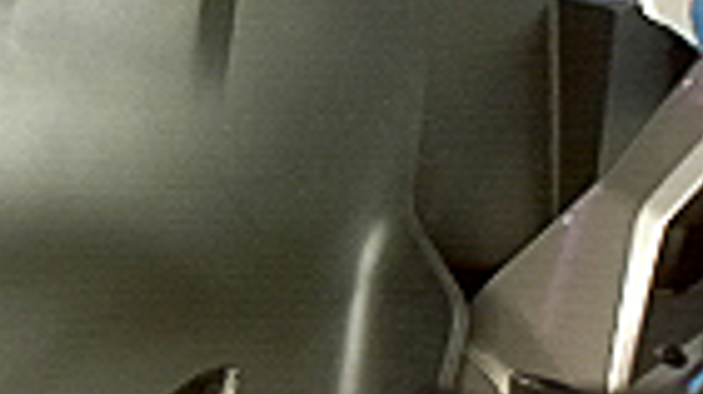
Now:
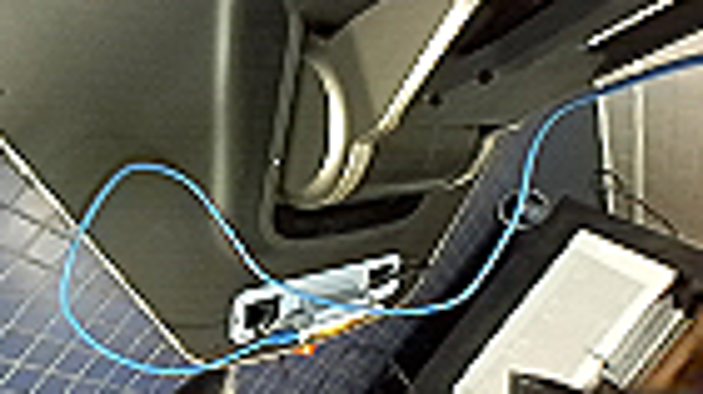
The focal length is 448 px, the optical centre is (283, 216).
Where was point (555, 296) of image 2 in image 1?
out of view
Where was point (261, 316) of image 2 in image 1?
out of view
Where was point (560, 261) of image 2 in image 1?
out of view
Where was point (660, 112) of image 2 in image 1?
out of view
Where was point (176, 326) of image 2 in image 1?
out of view
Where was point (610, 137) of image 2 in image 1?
out of view
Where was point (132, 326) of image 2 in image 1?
out of view
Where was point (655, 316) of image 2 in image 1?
out of view
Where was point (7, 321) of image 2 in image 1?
out of view
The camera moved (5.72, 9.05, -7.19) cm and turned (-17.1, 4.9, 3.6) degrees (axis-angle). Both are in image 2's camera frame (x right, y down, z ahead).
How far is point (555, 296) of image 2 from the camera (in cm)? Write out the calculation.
Same point in image 1: out of view, so can't triangulate
Depth: about 111.3 cm
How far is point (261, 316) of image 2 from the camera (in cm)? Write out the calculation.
Same point in image 1: out of view, so can't triangulate
Depth: about 42.7 cm
